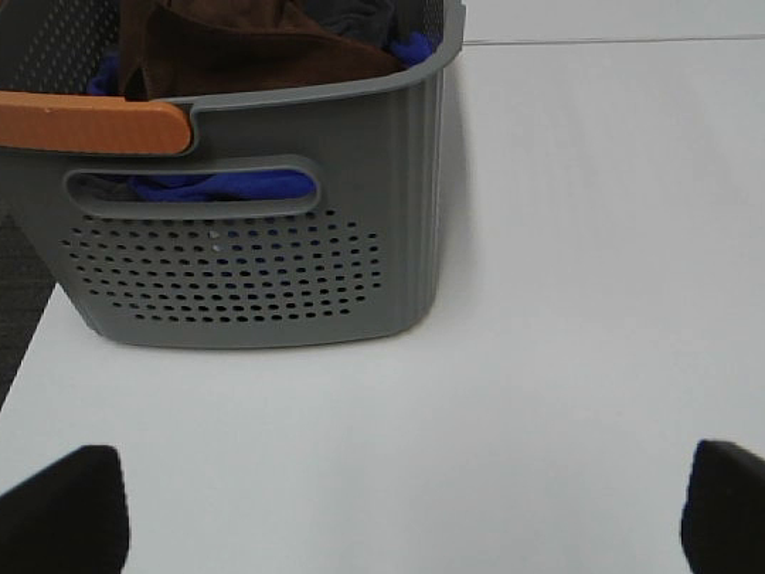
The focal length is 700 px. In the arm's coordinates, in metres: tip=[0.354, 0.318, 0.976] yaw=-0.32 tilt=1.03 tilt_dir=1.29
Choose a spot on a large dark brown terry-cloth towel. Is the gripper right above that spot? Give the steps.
Large dark brown terry-cloth towel: pixel (247, 40)
Where the gripper would land: below the image
Gap right in the image ~ -0.112 m
Gap up in the image ~ 0.382 m
Image right, in the arm's axes = (cos(yaw), sin(yaw)) = (cos(-0.32), sin(-0.32)) = (0.949, -0.315)
Image up, in the arm's axes = (-sin(yaw), cos(yaw)) = (0.315, 0.949)
Move = gap right * image right + gap up * image up = -0.112 * (0.949, -0.315) + 0.382 * (0.315, 0.949) = (0.014, 0.398) m
Target = tip + move = (0.354, 0.318) + (0.014, 0.398) = (0.368, 0.716) m
Length of the move = sqrt(0.014**2 + 0.398**2) = 0.398 m
Lined up (within 0.02 m)? 0.398 >= 0.02, so no
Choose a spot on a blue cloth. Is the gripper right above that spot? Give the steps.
Blue cloth: pixel (218, 186)
Where the gripper would land: below the image
Gap right in the image ~ -0.110 m
Gap up in the image ~ 0.246 m
Image right, in the arm's axes = (cos(yaw), sin(yaw)) = (cos(-0.32), sin(-0.32)) = (0.949, -0.315)
Image up, in the arm's axes = (-sin(yaw), cos(yaw)) = (0.315, 0.949)
Move = gap right * image right + gap up * image up = -0.110 * (0.949, -0.315) + 0.246 * (0.315, 0.949) = (-0.027, 0.268) m
Target = tip + move = (0.354, 0.318) + (-0.027, 0.268) = (0.327, 0.586) m
Length of the move = sqrt((-0.027)**2 + 0.268**2) = 0.269 m
Lined up (within 0.02 m)? 0.269 >= 0.02, so no
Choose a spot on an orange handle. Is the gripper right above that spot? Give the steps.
Orange handle: pixel (71, 124)
Where the gripper would land: below the image
Gap right in the image ~ -0.147 m
Gap up in the image ~ 0.201 m
Image right, in the arm's axes = (cos(yaw), sin(yaw)) = (cos(-0.32), sin(-0.32)) = (0.949, -0.315)
Image up, in the arm's axes = (-sin(yaw), cos(yaw)) = (0.315, 0.949)
Move = gap right * image right + gap up * image up = -0.147 * (0.949, -0.315) + 0.201 * (0.315, 0.949) = (-0.076, 0.237) m
Target = tip + move = (0.354, 0.318) + (-0.076, 0.237) = (0.278, 0.555) m
Length of the move = sqrt((-0.076)**2 + 0.237**2) = 0.249 m
Lined up (within 0.02 m)? 0.249 >= 0.02, so no
